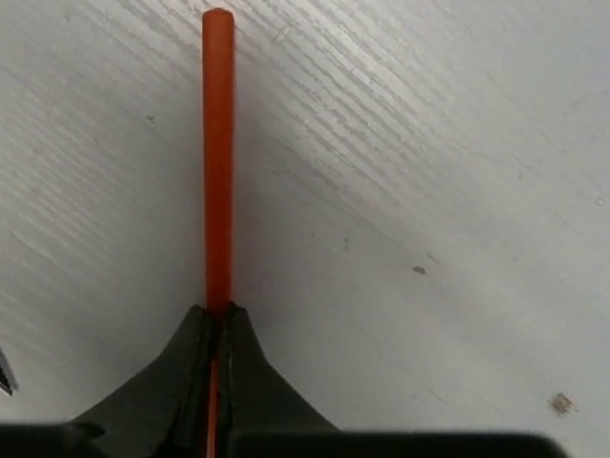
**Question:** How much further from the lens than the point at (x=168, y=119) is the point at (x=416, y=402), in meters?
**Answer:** 0.025 m.

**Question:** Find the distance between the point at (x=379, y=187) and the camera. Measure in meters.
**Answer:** 0.142 m.

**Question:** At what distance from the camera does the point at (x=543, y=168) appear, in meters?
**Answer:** 0.145 m.

